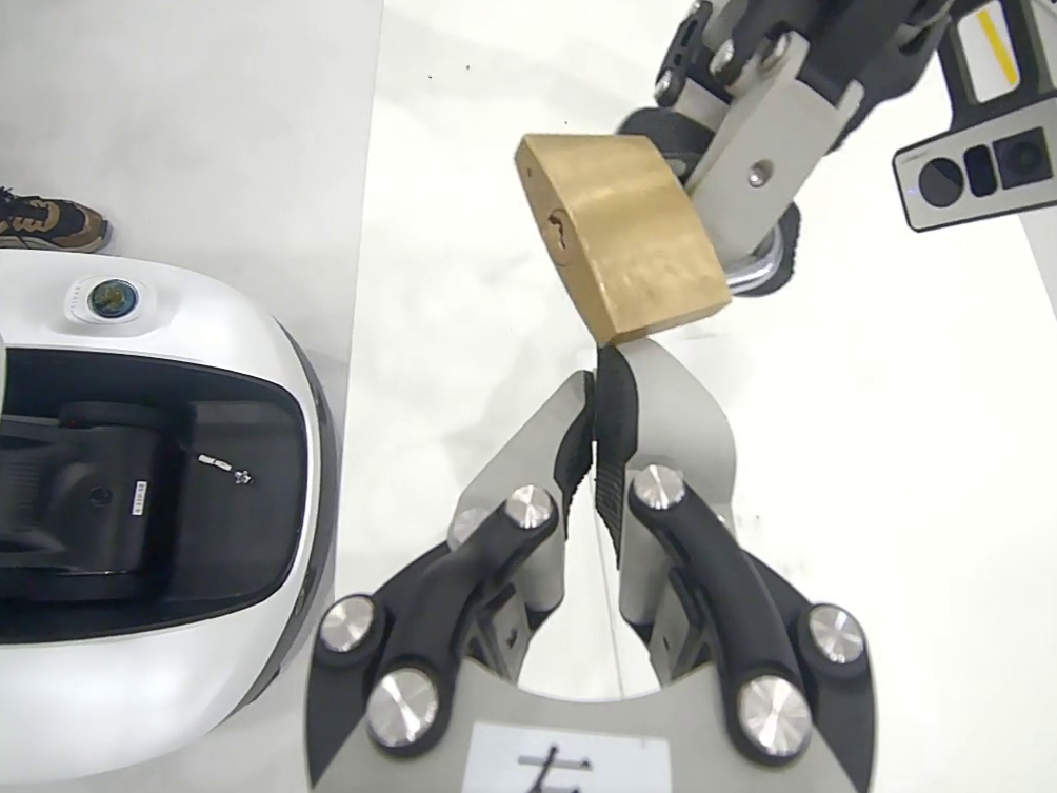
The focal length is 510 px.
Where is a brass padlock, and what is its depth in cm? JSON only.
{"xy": [625, 239], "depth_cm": 10.7}
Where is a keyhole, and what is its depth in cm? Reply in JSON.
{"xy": [557, 228], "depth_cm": 11.1}
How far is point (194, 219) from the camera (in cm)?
101.0
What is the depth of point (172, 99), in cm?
108.1
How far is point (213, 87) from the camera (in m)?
1.11
